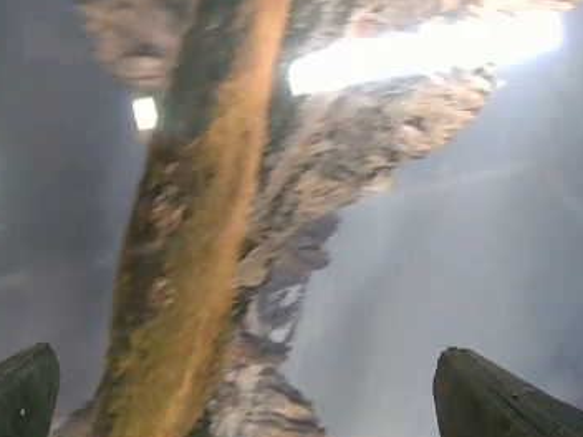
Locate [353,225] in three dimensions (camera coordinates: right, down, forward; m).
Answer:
(0.026, 0.004, 0.280)

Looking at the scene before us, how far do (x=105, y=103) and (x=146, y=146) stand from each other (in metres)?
0.021

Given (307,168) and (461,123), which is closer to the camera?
(307,168)

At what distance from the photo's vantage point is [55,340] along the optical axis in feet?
0.819

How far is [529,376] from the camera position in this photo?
34.1 centimetres

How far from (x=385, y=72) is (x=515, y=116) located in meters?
0.070

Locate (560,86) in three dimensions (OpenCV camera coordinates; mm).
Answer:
(122, -59, 302)

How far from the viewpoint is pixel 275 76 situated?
0.844 feet

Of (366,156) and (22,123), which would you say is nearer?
(22,123)

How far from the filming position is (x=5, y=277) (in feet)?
0.786

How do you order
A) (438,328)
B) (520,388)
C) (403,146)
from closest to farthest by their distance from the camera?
(520,388), (403,146), (438,328)

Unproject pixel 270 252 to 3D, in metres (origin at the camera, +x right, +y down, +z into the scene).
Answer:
(-0.009, 0.014, 0.270)

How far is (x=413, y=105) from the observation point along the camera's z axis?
11.03 inches

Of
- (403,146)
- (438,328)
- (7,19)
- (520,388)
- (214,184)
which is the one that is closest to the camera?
(520,388)

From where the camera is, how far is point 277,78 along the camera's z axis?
0.845 feet

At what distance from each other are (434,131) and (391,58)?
0.038 m

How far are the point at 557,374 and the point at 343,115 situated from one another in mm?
194

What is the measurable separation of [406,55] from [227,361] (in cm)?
14.8

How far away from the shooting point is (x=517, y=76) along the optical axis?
0.293m

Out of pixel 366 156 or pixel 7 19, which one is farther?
pixel 366 156

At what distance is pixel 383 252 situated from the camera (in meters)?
0.289

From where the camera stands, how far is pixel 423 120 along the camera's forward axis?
0.930ft

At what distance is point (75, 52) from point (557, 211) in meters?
0.231
